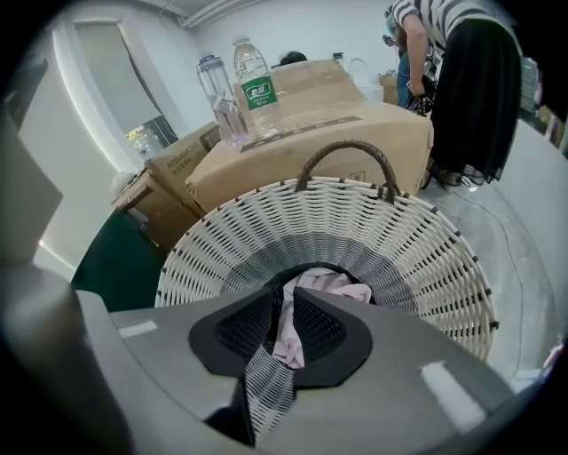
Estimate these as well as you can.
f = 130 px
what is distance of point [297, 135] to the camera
about 210 millimetres
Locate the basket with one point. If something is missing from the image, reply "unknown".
[355, 223]
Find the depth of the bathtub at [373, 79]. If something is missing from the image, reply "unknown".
unknown
